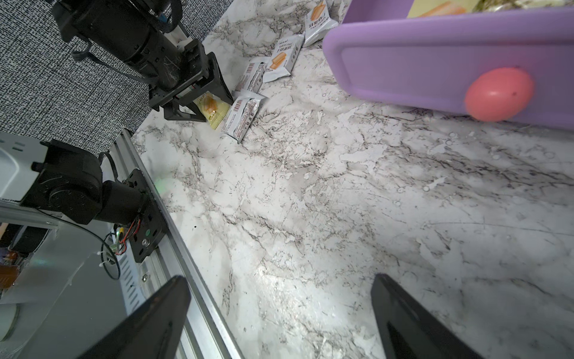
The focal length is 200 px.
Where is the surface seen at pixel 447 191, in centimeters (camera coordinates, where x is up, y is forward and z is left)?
(-1.5, 17.8, -14.9)

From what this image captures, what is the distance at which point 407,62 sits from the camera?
4.69 inches

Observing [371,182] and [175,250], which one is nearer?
[371,182]

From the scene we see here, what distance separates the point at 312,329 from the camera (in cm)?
18.4

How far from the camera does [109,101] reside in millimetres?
539

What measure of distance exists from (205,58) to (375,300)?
0.34 m

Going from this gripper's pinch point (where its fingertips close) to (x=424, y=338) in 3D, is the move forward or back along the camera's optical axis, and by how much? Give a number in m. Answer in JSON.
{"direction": "back", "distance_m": 0.030}

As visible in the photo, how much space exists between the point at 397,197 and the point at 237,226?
0.19 m

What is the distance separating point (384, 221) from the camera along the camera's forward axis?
19.2 cm

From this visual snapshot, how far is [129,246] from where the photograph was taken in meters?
0.35

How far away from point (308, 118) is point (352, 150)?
3.19 inches

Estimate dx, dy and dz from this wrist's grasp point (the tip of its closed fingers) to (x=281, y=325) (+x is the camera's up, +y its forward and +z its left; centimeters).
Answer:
(-8.8, 10.2, -0.1)

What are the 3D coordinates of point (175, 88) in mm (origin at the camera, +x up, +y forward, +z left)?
(111, 282, 145)

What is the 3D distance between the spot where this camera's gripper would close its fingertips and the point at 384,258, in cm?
12.8

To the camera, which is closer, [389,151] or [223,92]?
[389,151]

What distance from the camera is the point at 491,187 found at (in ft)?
0.54

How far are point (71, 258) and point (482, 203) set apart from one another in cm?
69.2

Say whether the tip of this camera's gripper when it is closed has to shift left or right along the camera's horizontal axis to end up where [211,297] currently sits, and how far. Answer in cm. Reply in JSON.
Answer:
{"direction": "left", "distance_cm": 8.3}

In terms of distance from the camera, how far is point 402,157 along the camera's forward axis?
20.7 centimetres

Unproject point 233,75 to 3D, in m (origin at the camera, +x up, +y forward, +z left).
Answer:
(0.192, 0.422, 0.096)

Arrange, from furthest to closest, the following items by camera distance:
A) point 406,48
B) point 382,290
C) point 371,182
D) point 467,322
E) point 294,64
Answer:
1. point 294,64
2. point 371,182
3. point 467,322
4. point 406,48
5. point 382,290

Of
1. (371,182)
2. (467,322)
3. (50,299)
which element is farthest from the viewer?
(50,299)

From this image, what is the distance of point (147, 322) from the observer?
0.07 metres

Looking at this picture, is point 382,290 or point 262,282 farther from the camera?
point 262,282

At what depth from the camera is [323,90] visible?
29.1 centimetres

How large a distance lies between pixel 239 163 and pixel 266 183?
6.5 centimetres

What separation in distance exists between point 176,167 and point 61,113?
0.37 metres
